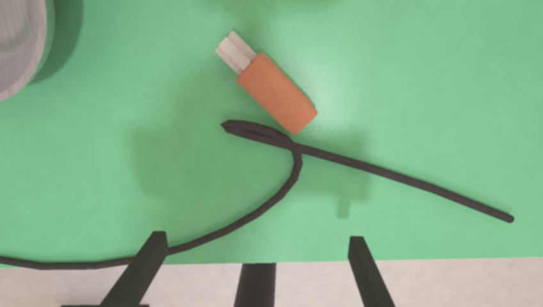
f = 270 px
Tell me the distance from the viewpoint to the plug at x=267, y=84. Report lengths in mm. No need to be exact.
~123 millimeters

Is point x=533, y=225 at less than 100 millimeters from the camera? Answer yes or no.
no

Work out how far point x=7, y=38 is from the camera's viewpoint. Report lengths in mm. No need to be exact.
~130 millimeters

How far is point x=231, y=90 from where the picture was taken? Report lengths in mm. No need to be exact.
~137 millimeters

